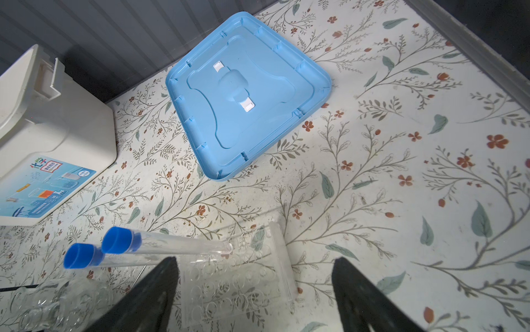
1. If the only one of the blue cap seen at (83, 255) and the blue lid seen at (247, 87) left unmoved is the one nearest the lens, is the blue lid left unmoved?
A. no
B. yes
A. no
2. Viewing this image upside down (turned, not mirrored), which side of the blue lid is the blue cap seen at (83, 255) on, left or right?
A. left
B. right
B. right
3. If this scene were split into depth-ordered layers for compositing, would the layer for the blue cap seen at (83, 255) sit above the layer for the blue lid?
A. no
B. yes
B. yes
4. If the test tube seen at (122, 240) is dragged toward the blue lid, which side of the test tube trails, right or left?
A. left
B. right
A. left
5. If this image were displayed normally, would the test tube show up on the left or right half?
A. left
B. right
A. left
